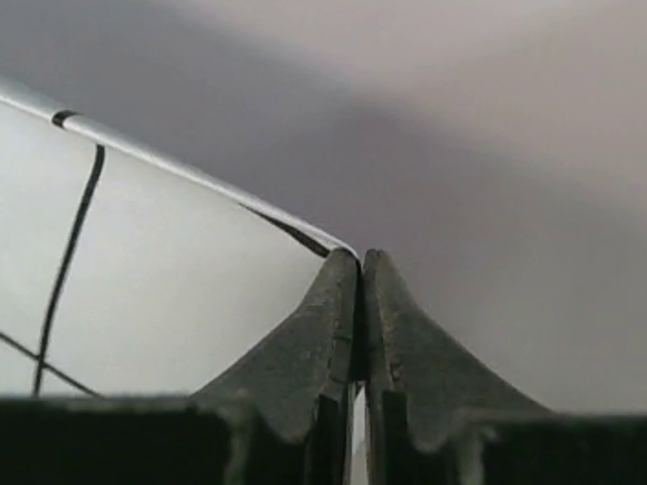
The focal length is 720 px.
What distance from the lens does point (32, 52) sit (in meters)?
0.89

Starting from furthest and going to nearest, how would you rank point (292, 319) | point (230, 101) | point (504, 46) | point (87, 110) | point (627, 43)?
point (87, 110), point (230, 101), point (504, 46), point (627, 43), point (292, 319)

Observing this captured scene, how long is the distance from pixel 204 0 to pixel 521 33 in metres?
0.33

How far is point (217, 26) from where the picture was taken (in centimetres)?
74.1

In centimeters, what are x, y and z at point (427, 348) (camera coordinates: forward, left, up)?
(9.3, -1.3, -1.4)

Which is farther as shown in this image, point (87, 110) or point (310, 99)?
point (87, 110)

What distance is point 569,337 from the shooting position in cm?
77.6

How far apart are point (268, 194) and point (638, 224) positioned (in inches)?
16.23

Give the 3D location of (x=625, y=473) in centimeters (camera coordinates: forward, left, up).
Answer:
(3.2, -1.4, -1.0)

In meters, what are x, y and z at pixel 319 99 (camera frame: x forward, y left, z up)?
(0.737, 0.004, 0.149)

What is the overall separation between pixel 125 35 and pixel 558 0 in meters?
0.48

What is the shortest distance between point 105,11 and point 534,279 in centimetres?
55.6

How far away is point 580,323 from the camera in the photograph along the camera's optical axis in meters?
0.76

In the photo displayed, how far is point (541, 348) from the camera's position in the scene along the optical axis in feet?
2.63

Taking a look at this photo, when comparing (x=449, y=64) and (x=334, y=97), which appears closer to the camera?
(x=449, y=64)

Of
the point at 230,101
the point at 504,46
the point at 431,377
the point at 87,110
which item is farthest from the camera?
the point at 87,110

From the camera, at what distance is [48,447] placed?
3.5 centimetres

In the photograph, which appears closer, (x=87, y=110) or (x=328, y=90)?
(x=328, y=90)

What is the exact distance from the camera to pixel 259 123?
79.4 cm

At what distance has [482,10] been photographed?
1.974 feet

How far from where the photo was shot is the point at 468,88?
0.65 meters

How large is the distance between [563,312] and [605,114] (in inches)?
9.44

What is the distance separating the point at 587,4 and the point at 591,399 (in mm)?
462
